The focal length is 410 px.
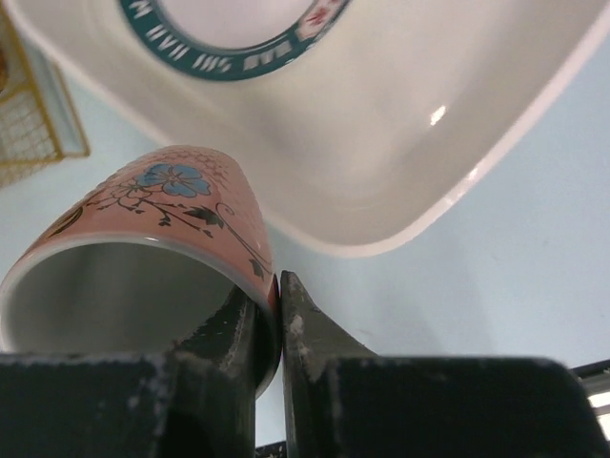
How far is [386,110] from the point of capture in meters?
0.31

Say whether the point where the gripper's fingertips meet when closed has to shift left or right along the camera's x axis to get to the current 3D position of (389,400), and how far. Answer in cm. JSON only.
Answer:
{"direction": "right", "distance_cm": 2.0}

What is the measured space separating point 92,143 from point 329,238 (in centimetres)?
25.1

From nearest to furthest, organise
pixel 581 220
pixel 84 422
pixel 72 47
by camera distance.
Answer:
pixel 84 422, pixel 72 47, pixel 581 220

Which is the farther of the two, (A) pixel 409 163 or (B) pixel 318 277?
(B) pixel 318 277

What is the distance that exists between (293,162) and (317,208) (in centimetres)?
4.8

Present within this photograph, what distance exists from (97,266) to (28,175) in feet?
1.05

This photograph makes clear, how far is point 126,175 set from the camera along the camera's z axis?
13.1 centimetres

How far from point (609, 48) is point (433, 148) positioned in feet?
0.40

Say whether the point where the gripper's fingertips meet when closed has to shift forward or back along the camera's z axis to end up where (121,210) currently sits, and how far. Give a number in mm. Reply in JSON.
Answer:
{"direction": "back", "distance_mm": 42}

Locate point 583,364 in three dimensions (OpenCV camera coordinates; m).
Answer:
(0.213, 0.104, 0.330)

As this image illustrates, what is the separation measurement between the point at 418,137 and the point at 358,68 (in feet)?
0.22

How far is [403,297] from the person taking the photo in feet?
1.13

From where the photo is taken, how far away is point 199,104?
32.8cm

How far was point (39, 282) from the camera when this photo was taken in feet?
0.39

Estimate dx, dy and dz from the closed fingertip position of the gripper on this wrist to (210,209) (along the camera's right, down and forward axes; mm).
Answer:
(-15, -24, -28)

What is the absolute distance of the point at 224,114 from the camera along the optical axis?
0.33m

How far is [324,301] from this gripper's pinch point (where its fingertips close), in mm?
217

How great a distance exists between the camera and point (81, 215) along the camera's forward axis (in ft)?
0.35

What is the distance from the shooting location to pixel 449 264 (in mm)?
332

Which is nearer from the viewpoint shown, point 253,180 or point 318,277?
point 253,180

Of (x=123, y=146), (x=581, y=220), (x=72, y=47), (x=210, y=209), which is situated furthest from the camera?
(x=123, y=146)

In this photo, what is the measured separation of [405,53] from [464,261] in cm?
16.2

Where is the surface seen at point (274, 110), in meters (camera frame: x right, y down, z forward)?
(-0.025, -0.095, 0.327)

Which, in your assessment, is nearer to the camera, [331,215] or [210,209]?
[210,209]

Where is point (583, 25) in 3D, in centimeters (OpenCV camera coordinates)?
(14.2, -10.4, 22.1)

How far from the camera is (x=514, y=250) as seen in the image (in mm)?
321
